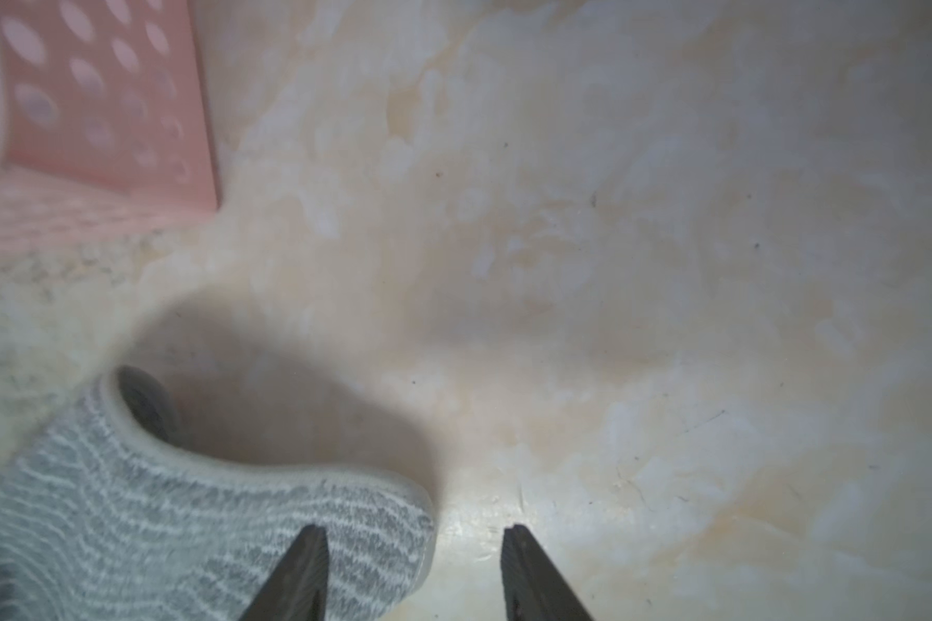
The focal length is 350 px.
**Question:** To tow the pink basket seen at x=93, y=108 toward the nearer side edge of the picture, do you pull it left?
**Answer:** yes

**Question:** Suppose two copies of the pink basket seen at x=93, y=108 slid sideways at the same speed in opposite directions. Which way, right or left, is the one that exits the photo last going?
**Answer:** right

